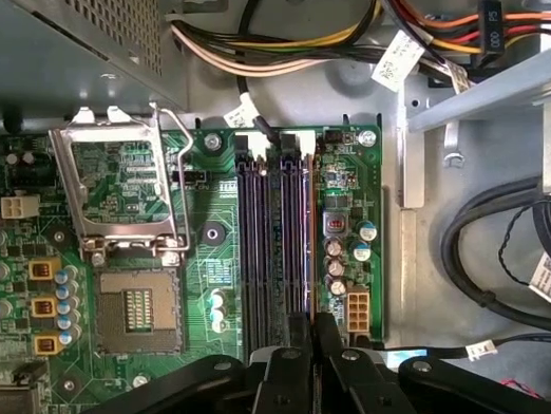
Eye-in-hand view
Figure out whether the spot at pixel (240,322) or the spot at pixel (480,395) is nearer the camera.
The spot at pixel (480,395)
Give a pixel on any ram, and its distance along the optical axis in mm.
(311,260), 190 mm
What's the 3D distance the motherboard @ (208,269) to the spot at pixel (463,350)?
Approximately 134 mm
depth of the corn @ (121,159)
I can't find the corn in this picture.
